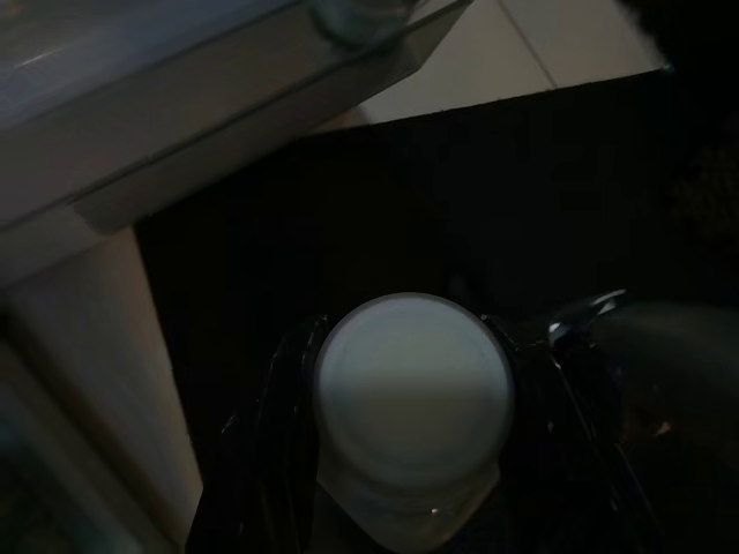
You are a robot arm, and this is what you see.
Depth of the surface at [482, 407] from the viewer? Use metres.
0.078m.
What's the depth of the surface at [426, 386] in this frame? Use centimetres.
7.9cm.
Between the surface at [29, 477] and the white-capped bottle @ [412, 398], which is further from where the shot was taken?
The surface at [29, 477].
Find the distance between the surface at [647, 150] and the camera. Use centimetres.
80.4cm.
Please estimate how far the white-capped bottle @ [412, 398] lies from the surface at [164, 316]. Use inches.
22.3in.
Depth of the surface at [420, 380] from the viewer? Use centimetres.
8.0cm.
